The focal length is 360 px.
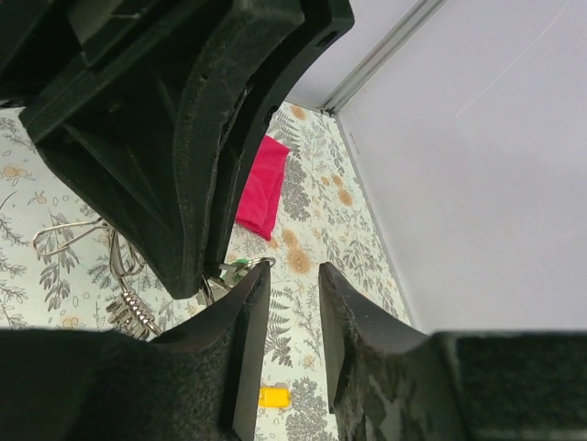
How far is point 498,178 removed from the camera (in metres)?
0.602

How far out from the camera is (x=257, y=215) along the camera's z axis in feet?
1.763

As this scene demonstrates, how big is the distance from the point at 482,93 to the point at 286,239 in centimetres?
43.1

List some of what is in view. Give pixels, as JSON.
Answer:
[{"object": "small chain", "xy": [128, 309]}, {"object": "green tag", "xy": [239, 263]}]

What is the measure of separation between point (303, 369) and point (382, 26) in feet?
2.231

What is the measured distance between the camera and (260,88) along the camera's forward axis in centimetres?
11.0

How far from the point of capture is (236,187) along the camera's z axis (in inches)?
5.26

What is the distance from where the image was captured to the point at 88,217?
1.340 ft

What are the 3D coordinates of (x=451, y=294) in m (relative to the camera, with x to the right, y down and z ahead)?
(0.284, 0.128, 0.655)

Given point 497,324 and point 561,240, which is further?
point 497,324

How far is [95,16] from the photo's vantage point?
0.266 feet

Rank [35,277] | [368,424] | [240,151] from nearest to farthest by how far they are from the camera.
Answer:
[368,424], [240,151], [35,277]

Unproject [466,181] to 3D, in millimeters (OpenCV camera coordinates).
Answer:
(306, -78, 644)

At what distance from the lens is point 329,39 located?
4.14 inches

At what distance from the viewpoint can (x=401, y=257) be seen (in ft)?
2.438

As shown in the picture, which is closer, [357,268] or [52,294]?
[52,294]

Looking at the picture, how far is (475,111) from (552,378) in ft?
2.320

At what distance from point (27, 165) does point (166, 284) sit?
1.177 ft
